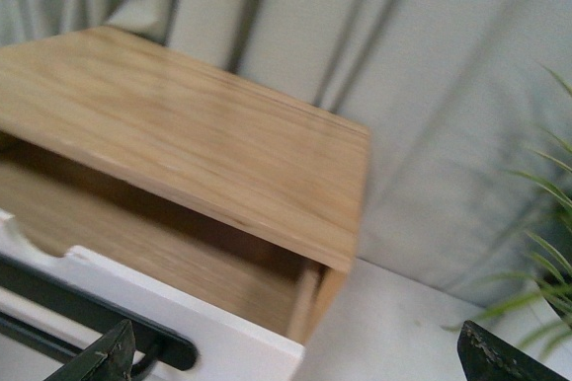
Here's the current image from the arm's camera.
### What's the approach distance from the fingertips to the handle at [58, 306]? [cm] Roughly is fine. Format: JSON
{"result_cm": 11}

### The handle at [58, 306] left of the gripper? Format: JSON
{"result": true}

